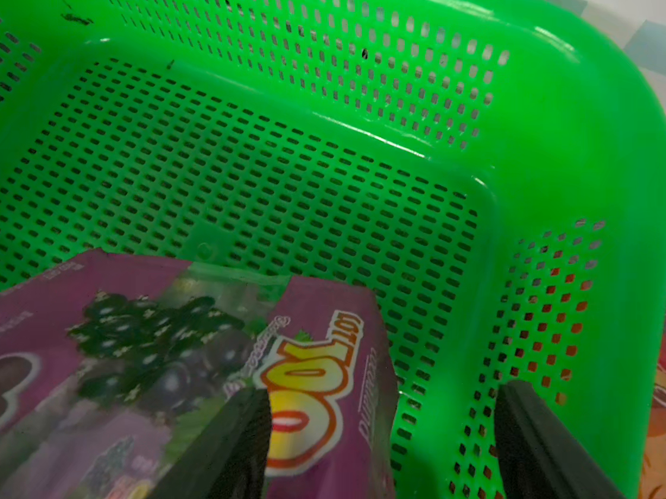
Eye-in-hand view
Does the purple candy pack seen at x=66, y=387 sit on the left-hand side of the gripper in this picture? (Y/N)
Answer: Y
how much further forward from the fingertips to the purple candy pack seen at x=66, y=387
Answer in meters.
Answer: 0.013 meters
